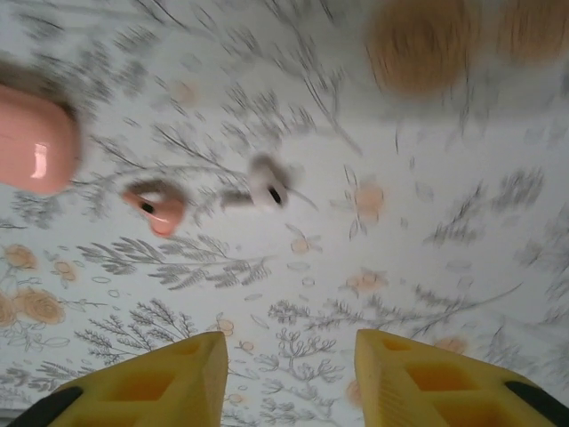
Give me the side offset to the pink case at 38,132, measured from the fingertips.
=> left 10.3 centimeters
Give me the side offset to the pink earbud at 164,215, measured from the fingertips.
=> left 5.7 centimeters
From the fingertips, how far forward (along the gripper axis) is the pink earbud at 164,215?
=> 7.6 centimeters
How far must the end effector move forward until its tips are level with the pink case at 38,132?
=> 7.3 centimeters
